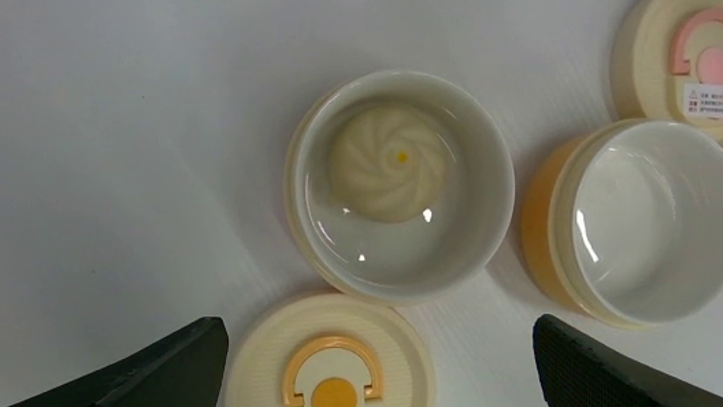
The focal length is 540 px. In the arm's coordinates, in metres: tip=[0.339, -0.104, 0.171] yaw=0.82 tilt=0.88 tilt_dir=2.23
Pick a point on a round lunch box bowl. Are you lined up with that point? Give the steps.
Round lunch box bowl: pixel (408, 261)
Where the gripper would land if it went straight down: (326, 295)
Offset right in the image ≈ 0.046 m
Offset up in the image ≈ 0.018 m
Image right, in the arm's axes = (cos(yaw), sin(yaw)) = (cos(0.82), sin(0.82)) = (0.682, 0.731)
Image up, in the arm's axes = (-sin(yaw), cos(yaw)) = (-0.731, 0.682)
Move = offset right × image right + offset up × image up = 0.046 × (0.682, 0.731) + 0.018 × (-0.731, 0.682) = (0.018, 0.046) m
New position = tip + move = (0.339, -0.104) + (0.018, 0.046) = (0.357, -0.058) m
Distance to move = √(0.018² + 0.046²) = 0.049 m
Lined up (within 0.02 m)? 0.049 ≥ 0.02, so no
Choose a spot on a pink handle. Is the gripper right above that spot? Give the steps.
Pink handle: pixel (715, 14)
Where the gripper would land if it went straight down: (326, 295)
Offset right in the image ≈ 0.237 m
Offset up in the image ≈ 0.168 m
Image right, in the arm's axes = (cos(yaw), sin(yaw)) = (cos(0.82), sin(0.82)) = (0.682, 0.731)
Image up, in the arm's axes = (-sin(yaw), cos(yaw)) = (-0.731, 0.682)
Move = offset right × image right + offset up × image up = 0.237 × (0.682, 0.731) + 0.168 × (-0.731, 0.682) = (0.039, 0.288) m
New position = tip + move = (0.339, -0.104) + (0.039, 0.288) = (0.378, 0.184) m
Distance to move = √(0.039² + 0.288²) = 0.291 m
Lined up (within 0.02 m)? 0.291 ≥ 0.02, so no
